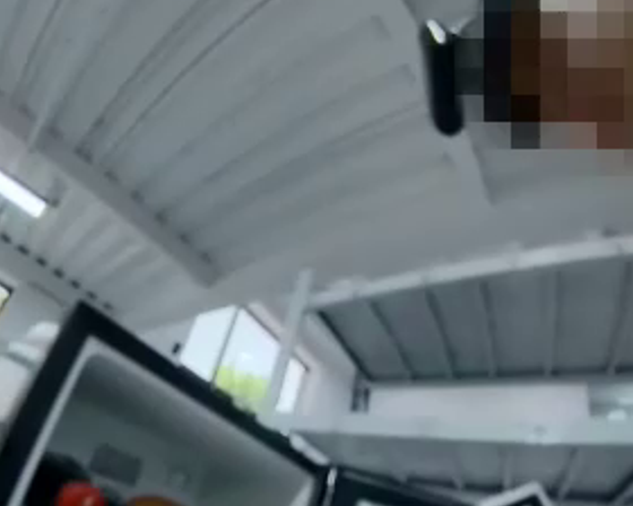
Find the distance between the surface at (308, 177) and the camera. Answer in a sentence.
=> The surface at (308, 177) is at a depth of 2.10 m.
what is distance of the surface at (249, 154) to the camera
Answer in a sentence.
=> From the viewpoint of this photo, the surface at (249, 154) is 2.02 m away.
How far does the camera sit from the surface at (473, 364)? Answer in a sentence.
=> Seen from the camera, the surface at (473, 364) lies at a depth of 1.28 m.
